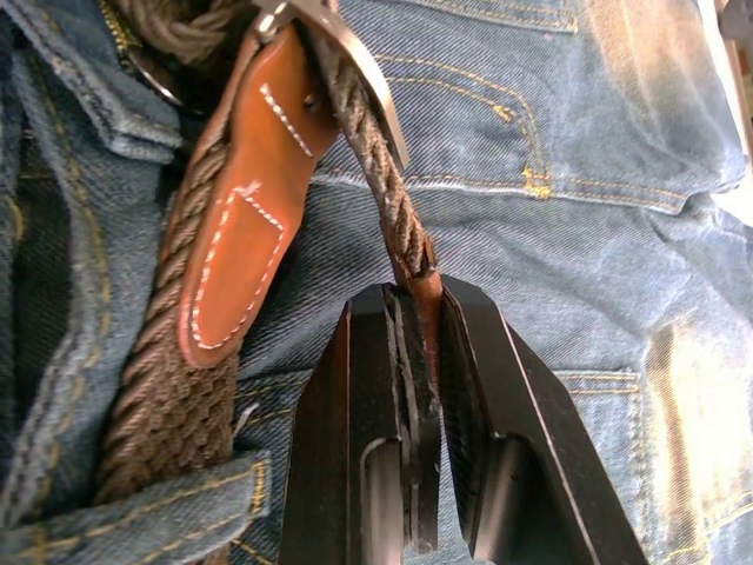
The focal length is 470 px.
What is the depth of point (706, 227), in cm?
27.2
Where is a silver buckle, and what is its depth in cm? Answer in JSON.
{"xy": [333, 30], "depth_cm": 7.2}
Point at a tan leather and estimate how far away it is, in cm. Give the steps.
Location: (280, 135)
Opposite edges: (212, 363), (304, 52)
Span in the image = sqrt((304 - 212)^2 + (363 - 52)^2) = 324 px
Physical span ≈ 5.6 cm
Depth = focal length * physical span / span in the image = 470 * 5.6 / 324 = 8.1 cm
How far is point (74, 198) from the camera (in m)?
0.070
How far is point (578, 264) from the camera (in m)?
0.196
